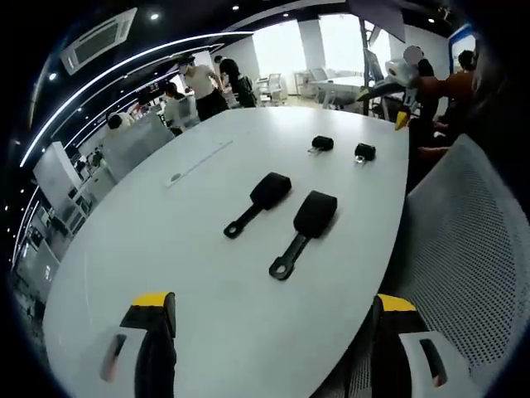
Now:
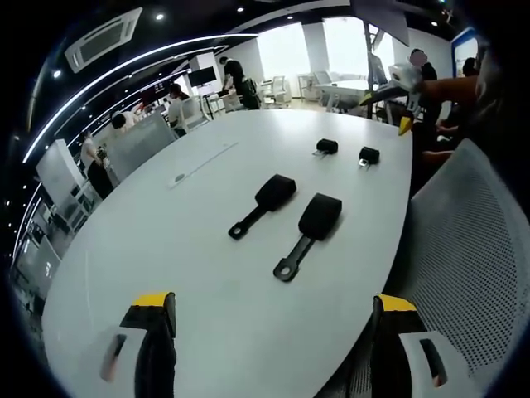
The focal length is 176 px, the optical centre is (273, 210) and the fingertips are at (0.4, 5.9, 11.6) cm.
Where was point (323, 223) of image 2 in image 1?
[319, 221]
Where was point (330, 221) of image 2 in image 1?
[326, 219]
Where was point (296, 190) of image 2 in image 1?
[291, 188]
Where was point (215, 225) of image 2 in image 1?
[211, 223]
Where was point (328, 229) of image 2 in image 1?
[323, 226]
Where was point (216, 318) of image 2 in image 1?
[213, 317]
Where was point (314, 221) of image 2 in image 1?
[309, 219]
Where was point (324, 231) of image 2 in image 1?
[319, 229]
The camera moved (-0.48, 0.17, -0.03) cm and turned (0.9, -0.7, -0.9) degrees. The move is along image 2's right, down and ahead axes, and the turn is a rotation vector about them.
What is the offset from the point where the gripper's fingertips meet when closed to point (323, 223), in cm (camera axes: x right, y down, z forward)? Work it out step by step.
Match in image 1: (319, 221)
Lens distortion: small
Without the rotation = (319, 221) rotated by (-0.9, 0.7, 0.9) degrees = (321, 225)
Disparity in x = 321 - 323 = -2 px, too small to triangulate
Depth by eye ≈ 25.1 cm
Right of the camera ≈ 7.4 cm
Down from the camera ≈ 1.9 cm
Offset = (right, down, depth) - fingertips = (7.4, 1.9, 25.1) - (0.4, 5.9, 11.6) = (7.0, -4.0, 13.5) cm
Between the fingers? no
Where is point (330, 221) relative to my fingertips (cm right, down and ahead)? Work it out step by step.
Match in image 1: (326, 219)
Lens distortion: small
Without the rotation = (326, 219) rotated by (-0.9, 0.7, 0.9) degrees = (328, 223)
Disparity in x = 328 - 330 = -2 px, too small to triangulate
Depth by eye ≈ 25.5 cm
Right of the camera ≈ 8.7 cm
Down from the camera ≈ 1.7 cm
Offset = (right, down, depth) - fingertips = (8.7, 1.7, 25.5) - (0.4, 5.9, 11.6) = (8.3, -4.2, 13.9) cm
Between the fingers? no
